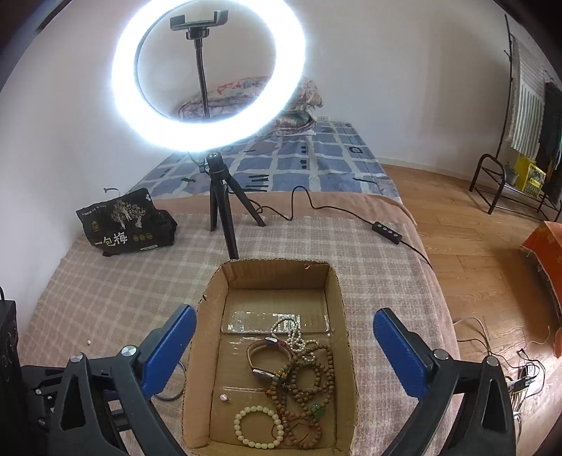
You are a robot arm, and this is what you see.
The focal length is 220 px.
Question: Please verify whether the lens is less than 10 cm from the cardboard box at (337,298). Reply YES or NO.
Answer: NO.

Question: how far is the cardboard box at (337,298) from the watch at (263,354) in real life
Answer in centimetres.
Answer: About 12.4 cm.

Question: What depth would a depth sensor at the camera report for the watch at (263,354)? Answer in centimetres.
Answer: About 26.3 cm.

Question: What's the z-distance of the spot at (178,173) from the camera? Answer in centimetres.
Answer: About 75.8 cm.

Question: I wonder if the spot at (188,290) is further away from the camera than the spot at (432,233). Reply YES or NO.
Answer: NO.

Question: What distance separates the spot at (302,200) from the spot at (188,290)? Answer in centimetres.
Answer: About 34.2 cm.

